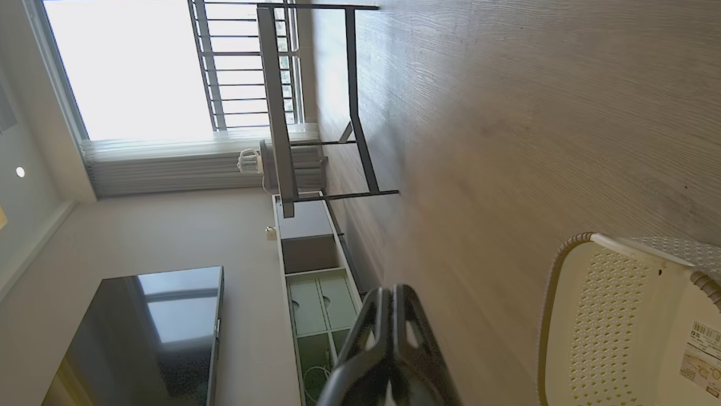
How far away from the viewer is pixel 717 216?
426 mm

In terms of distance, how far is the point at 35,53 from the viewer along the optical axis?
3.120 metres

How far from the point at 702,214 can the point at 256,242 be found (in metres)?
2.717

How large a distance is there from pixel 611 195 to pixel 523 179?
254 mm

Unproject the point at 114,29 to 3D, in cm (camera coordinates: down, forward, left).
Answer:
(-146.2, 351.7, 207.9)

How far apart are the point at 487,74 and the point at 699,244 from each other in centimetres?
67.7

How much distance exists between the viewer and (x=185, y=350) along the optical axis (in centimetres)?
189.0

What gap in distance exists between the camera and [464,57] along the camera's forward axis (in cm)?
111.2

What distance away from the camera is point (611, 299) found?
450 millimetres

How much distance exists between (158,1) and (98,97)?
1.007 m

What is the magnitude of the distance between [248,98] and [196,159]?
2.537 ft

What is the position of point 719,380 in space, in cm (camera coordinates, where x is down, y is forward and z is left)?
(20.4, 40.3, -41.3)

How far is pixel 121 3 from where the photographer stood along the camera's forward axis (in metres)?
3.455

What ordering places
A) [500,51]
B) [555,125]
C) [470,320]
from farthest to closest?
[470,320]
[500,51]
[555,125]

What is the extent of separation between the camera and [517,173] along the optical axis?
0.862 meters

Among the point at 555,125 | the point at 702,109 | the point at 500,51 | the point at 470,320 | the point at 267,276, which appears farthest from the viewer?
the point at 267,276

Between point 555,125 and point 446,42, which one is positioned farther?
point 446,42

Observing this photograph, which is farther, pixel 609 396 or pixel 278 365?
pixel 278 365

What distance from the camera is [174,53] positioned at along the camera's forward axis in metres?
3.662

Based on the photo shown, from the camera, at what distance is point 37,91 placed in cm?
319.5

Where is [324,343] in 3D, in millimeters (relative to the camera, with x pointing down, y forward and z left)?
(590, 1632, 152)

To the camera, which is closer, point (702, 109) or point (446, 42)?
point (702, 109)

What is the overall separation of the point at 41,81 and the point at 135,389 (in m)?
2.725
